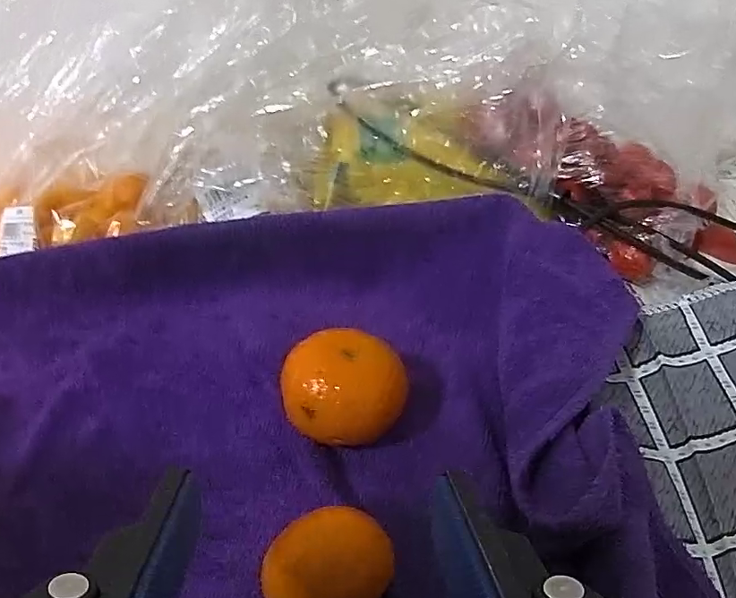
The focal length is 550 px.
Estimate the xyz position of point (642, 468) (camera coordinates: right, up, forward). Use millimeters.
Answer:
(76, -45, 133)

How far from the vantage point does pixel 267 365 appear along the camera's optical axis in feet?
0.723

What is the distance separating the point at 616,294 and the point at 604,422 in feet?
0.269

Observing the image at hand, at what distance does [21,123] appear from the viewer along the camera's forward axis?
302 millimetres

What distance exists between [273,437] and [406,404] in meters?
0.049

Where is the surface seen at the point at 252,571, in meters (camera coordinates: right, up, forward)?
(-0.034, -0.082, 0.150)

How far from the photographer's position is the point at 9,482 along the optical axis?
178mm

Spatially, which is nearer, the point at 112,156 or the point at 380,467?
the point at 380,467

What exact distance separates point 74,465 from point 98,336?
8.1 cm

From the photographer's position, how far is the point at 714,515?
148mm

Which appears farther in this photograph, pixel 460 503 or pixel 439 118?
pixel 439 118

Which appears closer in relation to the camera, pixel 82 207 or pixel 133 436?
pixel 133 436

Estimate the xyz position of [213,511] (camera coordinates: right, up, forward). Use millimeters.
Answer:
(-51, -70, 168)

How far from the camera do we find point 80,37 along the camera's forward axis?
0.284 metres

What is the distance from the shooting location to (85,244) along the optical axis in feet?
0.853

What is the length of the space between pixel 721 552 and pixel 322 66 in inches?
11.08

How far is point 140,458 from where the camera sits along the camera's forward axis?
0.617 feet

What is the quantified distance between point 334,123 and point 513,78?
0.098 meters

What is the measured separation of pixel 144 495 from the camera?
17.5 cm

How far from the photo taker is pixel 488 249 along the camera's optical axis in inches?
9.10

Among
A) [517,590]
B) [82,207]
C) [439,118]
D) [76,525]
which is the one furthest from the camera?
[82,207]

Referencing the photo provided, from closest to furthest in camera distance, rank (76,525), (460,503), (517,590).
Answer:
(517,590) < (460,503) < (76,525)

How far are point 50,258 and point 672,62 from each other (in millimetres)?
376
